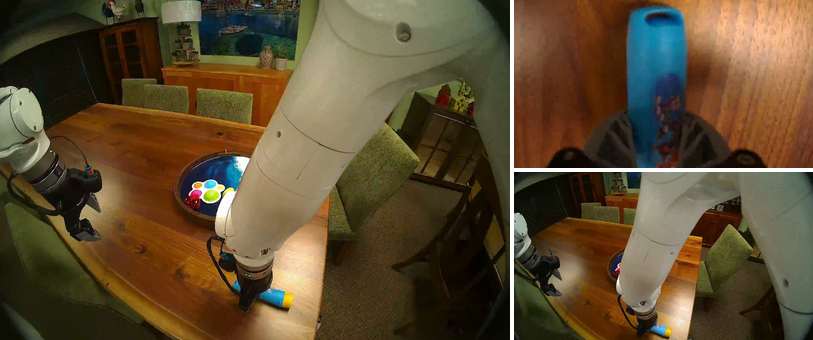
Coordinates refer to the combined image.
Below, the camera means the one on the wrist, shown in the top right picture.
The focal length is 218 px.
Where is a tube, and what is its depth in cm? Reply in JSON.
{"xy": [656, 57], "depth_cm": 8.4}
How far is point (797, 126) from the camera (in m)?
0.12
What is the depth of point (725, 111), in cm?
12.0
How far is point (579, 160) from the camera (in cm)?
7.3
